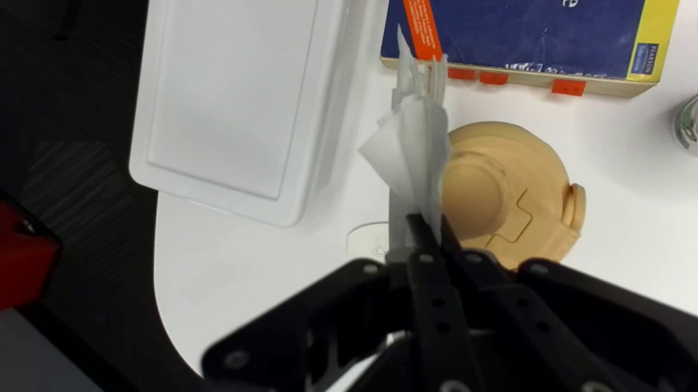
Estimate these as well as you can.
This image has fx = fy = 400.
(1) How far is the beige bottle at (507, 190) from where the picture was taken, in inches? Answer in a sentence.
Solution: The beige bottle at (507, 190) has a depth from the camera of 6.8 in.
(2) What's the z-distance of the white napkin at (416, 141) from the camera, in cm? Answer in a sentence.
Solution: The white napkin at (416, 141) sits 16.4 cm from the camera.
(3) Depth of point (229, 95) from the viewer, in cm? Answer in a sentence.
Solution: The estimated depth of point (229, 95) from the camera is 37.4 cm.
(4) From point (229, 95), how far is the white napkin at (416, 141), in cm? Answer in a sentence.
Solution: From point (229, 95) to the white napkin at (416, 141) it is 26.3 cm.
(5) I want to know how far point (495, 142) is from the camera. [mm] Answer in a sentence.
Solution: Along the camera's viewing axis, point (495, 142) is 191 mm out.
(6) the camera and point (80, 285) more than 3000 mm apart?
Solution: Nope.
